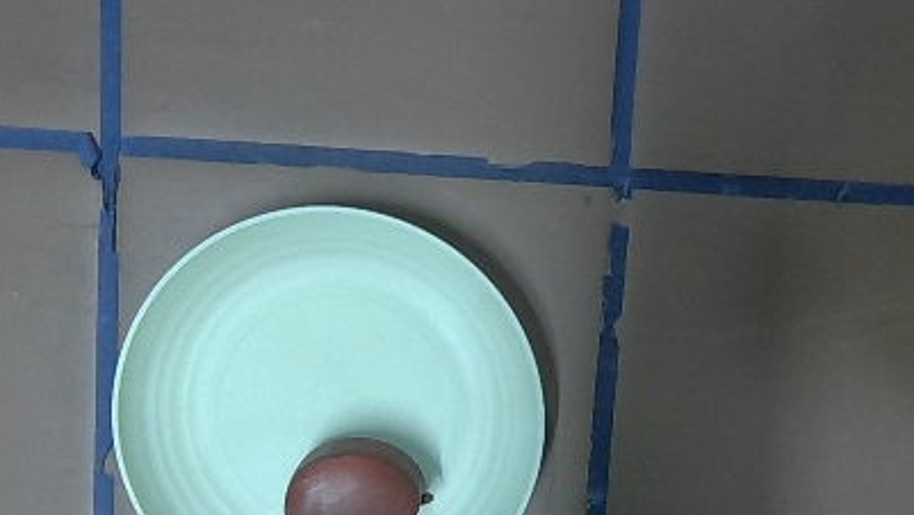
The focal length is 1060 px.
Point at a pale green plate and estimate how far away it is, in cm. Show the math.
Position in the image: (313, 324)
Endpoints: (115, 418), (543, 418)
Span in the image = 543 - 115 = 428 px
Actual span ≈ 20.0 cm
Distance from the camera = focal length · actual span / span in the image = 1060 · 20.0 / 428 = 49.5 cm
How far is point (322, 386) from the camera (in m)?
0.51
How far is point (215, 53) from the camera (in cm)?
49.7
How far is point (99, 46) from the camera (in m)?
0.50
